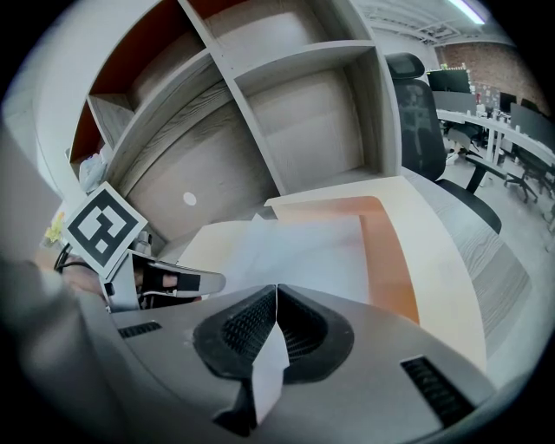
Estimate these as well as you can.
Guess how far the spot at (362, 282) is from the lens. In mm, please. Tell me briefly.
Measured from the camera, the spot at (362, 282) is 134 millimetres away.

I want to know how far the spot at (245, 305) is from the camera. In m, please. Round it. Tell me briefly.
Looking through the camera, the spot at (245, 305) is about 0.07 metres away.

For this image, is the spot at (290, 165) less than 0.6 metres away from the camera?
yep

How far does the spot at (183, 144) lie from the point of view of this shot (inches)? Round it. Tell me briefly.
From the lens, the spot at (183, 144) is about 11 inches away.

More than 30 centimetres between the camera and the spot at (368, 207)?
nope

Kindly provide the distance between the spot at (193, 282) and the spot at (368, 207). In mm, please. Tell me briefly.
The 3D distance between the spot at (193, 282) and the spot at (368, 207) comes to 242 millimetres.

